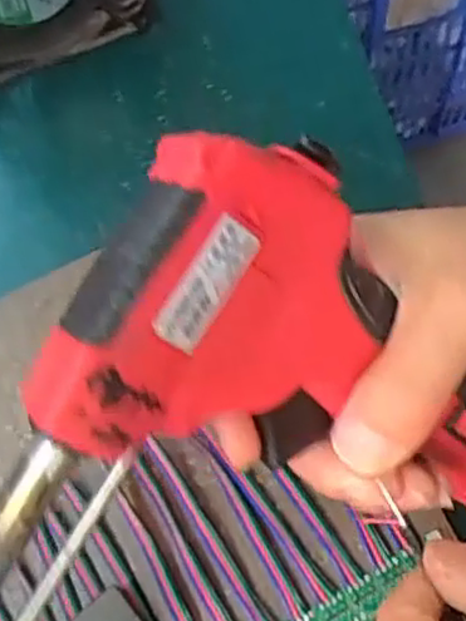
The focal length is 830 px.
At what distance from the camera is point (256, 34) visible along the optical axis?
481 mm

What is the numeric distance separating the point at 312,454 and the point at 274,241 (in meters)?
0.066

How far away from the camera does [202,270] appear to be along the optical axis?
0.198 meters

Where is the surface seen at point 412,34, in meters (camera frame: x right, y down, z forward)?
(0.229, -0.352, 1.068)

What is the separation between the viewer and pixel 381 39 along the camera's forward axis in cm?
106.0

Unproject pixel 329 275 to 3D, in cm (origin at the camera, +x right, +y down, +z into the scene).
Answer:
(2.5, -0.9, 21.8)

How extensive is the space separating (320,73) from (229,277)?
0.291 meters

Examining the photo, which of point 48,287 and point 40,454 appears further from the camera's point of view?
point 48,287

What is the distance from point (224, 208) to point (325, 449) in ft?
0.255

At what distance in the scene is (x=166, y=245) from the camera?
0.193 meters

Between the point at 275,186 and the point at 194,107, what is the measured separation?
24.7cm

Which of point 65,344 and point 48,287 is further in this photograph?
point 48,287

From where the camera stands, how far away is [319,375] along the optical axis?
22.4 cm

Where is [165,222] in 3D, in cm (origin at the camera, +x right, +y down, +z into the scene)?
(-1.6, -2.0, 19.3)

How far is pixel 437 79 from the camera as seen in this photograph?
117.1cm

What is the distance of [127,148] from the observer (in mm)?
431

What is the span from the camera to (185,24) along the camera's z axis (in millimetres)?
477

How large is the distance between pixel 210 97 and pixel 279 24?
0.249ft

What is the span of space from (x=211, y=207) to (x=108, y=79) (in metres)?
0.290

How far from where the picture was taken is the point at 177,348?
20.0cm
